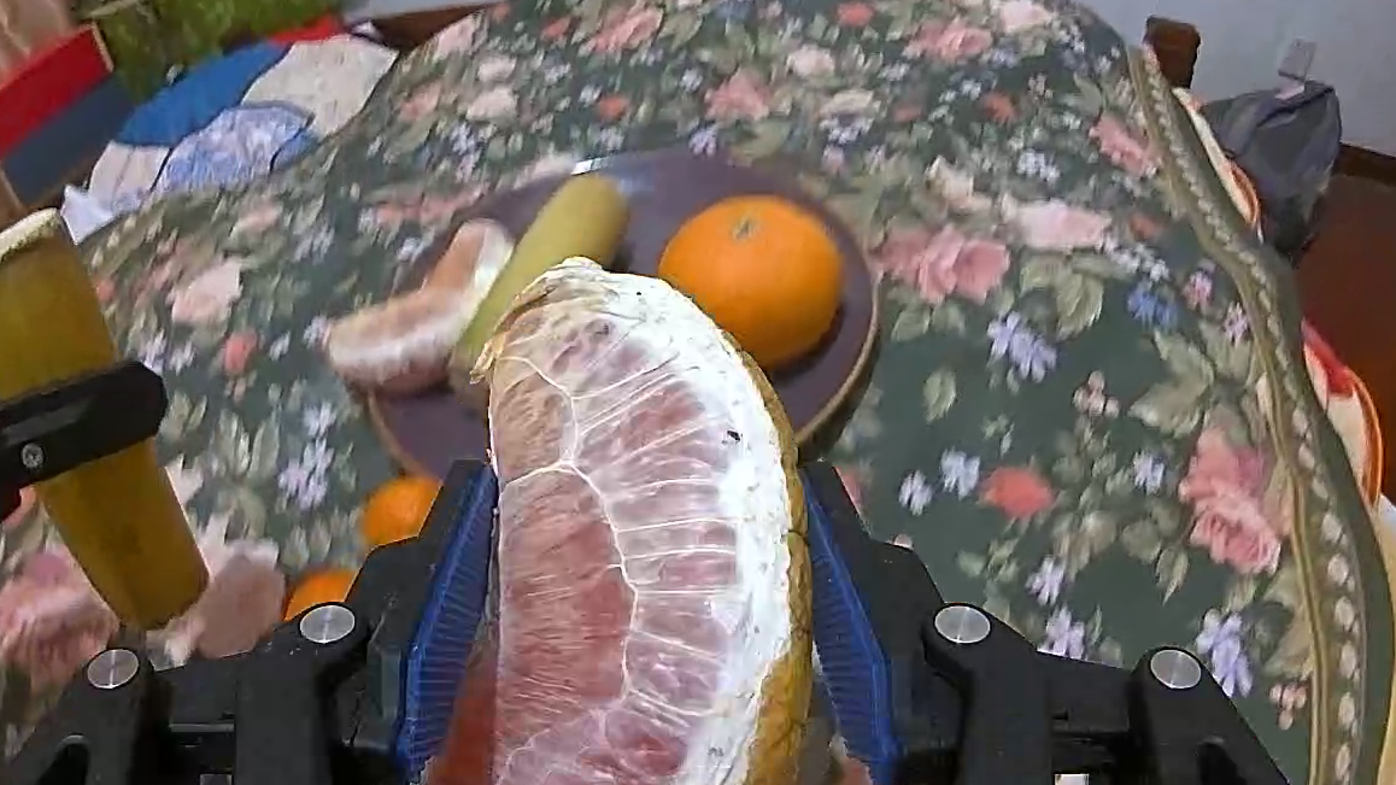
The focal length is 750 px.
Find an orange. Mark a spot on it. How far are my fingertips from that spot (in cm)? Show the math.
Where the fingertips would meet: pixel (641, 508), depth ≈ 12.9 cm
Orange: pixel (755, 261), depth ≈ 23.6 cm
Forward = object depth − fingertip depth = 23.6 − 12.9 = 10.7 cm
Right of the fingertips ≈ 3.7 cm
Down from the fingertips ≈ -5.0 cm
Straight-line distance = √(forward² + right² + down²) = √(10.7² + 3.7² + (-5.0)²) = 12.4 cm
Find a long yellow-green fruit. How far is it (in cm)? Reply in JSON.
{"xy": [31, 315], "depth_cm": 12.1}
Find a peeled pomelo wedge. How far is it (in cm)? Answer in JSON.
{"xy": [608, 784], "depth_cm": 8.0}
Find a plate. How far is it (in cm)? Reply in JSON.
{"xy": [427, 429], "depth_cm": 25.5}
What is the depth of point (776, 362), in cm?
24.5
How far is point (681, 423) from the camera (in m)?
0.108
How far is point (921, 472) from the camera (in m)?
0.219
